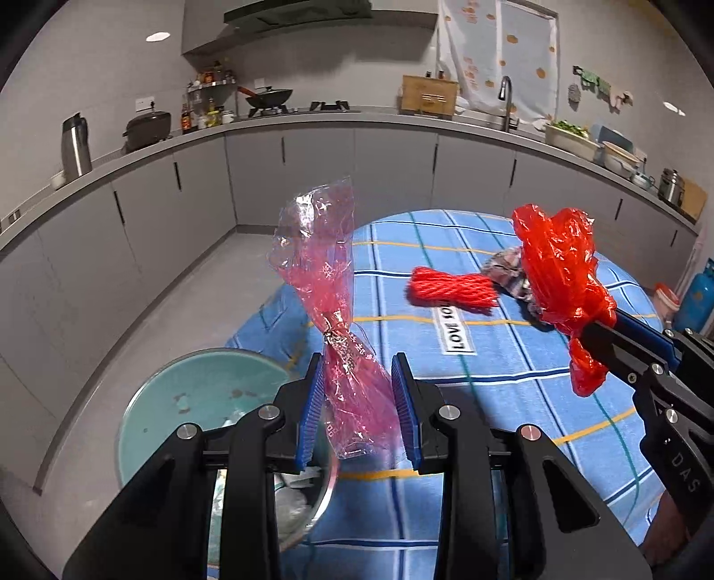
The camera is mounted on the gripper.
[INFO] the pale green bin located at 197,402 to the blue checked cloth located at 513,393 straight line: 34.7 centimeters
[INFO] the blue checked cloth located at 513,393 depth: 21.3 centimeters
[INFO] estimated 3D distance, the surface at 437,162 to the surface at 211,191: 127.6 centimeters
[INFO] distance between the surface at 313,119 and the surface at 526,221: 143.3 centimeters
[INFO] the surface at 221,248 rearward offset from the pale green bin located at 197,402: 134.4 centimeters
